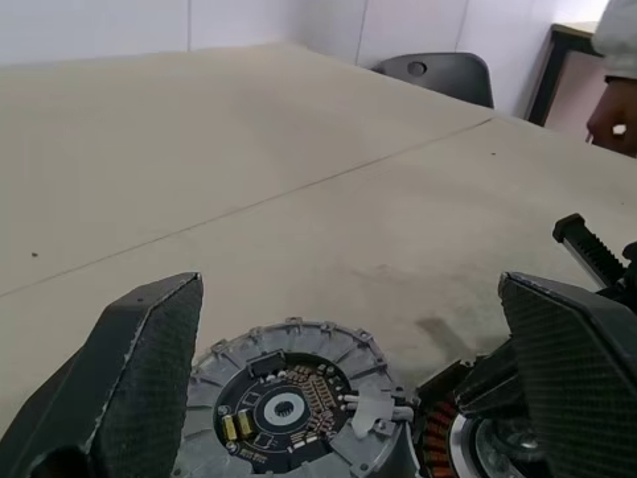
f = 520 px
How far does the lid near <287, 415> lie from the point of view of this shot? Around 0.165 meters
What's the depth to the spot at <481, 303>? Around 0.255 meters
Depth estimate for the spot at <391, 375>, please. Around 0.169 meters
